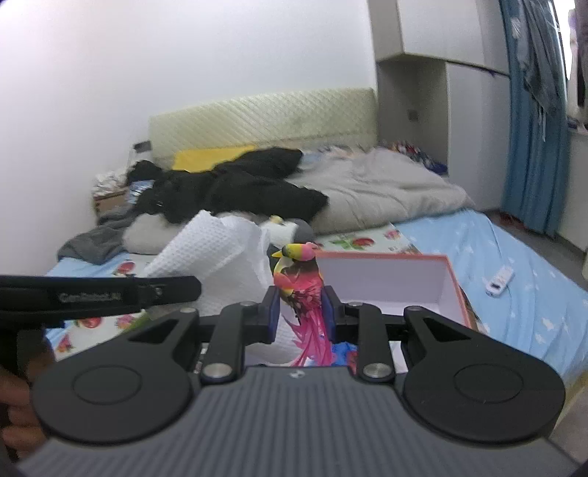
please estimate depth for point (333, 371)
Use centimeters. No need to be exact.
6 cm
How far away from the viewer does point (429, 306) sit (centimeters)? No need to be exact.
50 cm
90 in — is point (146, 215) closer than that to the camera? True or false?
true
